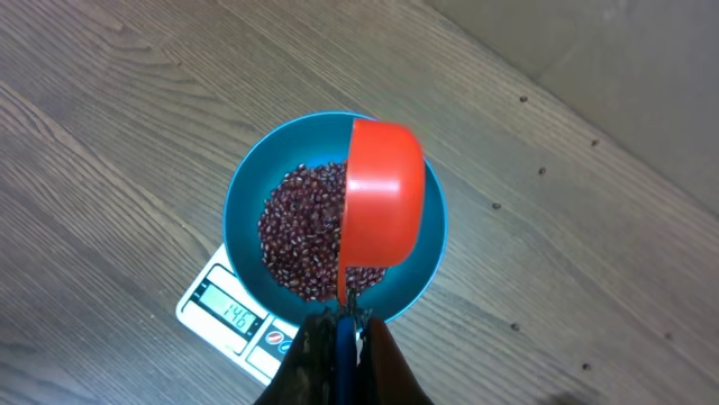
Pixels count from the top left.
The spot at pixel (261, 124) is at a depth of three hundred eighty-seven millimetres.
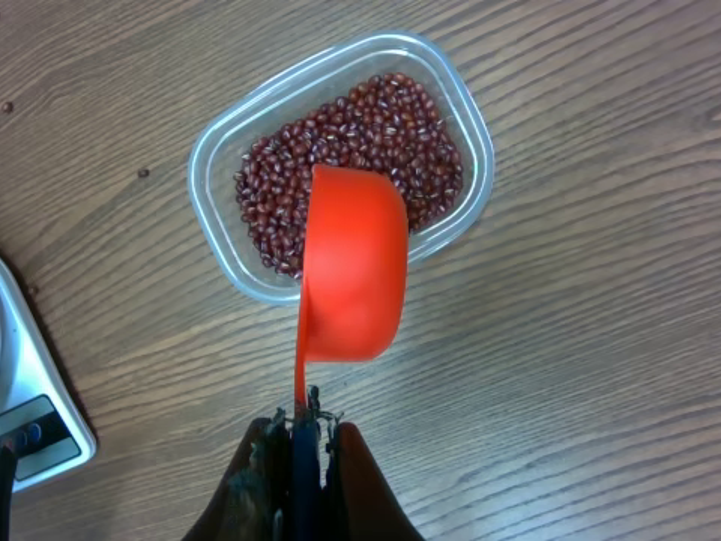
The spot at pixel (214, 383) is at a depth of three hundred fifty-five millimetres.
